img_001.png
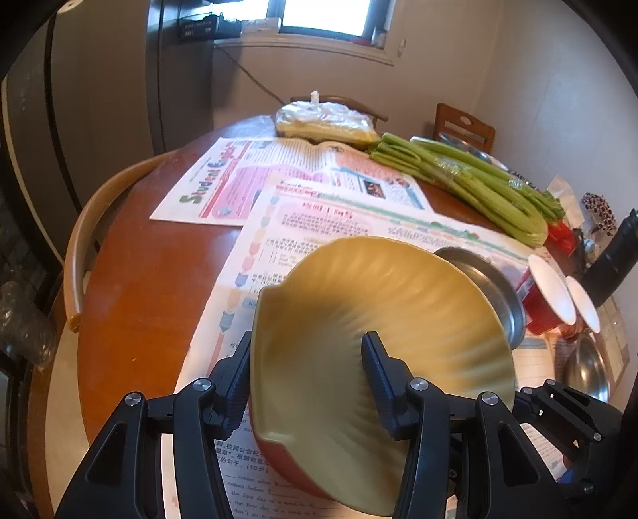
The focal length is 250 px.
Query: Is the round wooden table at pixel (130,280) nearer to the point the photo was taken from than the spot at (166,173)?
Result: yes
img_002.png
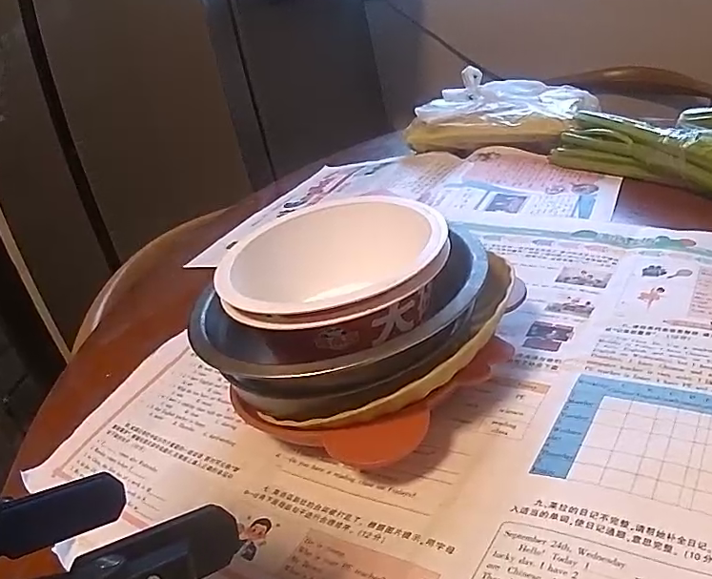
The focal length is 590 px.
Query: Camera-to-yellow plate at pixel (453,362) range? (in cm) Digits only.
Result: 24.1
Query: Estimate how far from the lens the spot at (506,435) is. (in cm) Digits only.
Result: 25.5
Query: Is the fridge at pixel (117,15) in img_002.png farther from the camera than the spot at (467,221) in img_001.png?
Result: yes
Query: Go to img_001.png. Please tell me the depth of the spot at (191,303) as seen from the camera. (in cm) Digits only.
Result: 18.2
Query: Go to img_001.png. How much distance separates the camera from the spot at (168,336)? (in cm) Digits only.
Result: 16.0
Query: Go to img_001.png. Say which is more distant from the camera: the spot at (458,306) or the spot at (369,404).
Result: spot at (458,306)
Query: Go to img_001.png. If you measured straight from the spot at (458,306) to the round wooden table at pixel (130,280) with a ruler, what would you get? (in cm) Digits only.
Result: 26.7
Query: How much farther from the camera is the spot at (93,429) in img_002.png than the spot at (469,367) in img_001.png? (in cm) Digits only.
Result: 23.8
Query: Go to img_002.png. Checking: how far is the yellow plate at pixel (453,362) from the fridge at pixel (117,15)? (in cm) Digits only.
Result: 110.7
